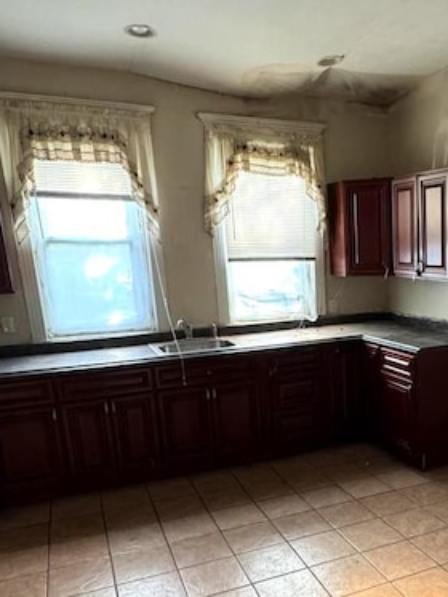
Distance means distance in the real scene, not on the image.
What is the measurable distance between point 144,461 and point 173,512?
0.56 m

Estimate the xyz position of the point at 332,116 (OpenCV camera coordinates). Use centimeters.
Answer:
(92, -143, 473)

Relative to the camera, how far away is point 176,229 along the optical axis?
4.42m

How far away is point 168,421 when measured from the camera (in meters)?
3.88

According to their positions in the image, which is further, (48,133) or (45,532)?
(48,133)

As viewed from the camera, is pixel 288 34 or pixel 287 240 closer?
pixel 288 34

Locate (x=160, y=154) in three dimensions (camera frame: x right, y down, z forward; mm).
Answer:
(-394, -971, 4375)

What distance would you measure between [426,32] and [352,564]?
3.06 metres

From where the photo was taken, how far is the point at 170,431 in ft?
12.8

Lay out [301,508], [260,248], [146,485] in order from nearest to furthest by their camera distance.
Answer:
[301,508]
[146,485]
[260,248]

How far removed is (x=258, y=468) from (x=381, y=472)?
3.01 ft

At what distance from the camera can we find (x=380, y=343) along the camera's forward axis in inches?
155

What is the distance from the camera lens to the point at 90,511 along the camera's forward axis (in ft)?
11.6

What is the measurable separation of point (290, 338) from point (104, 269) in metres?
1.43

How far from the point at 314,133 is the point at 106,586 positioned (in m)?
3.59

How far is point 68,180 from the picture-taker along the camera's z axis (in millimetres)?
4218

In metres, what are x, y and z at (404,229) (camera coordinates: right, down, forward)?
(1.34, -0.48, 4.04)

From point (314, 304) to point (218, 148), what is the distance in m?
1.42

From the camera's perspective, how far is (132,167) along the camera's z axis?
14.0 feet

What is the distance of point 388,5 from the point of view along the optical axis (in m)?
3.10

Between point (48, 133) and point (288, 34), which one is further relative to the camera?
point (48, 133)

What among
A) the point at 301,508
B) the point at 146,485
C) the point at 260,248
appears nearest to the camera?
the point at 301,508

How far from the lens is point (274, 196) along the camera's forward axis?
4619 millimetres
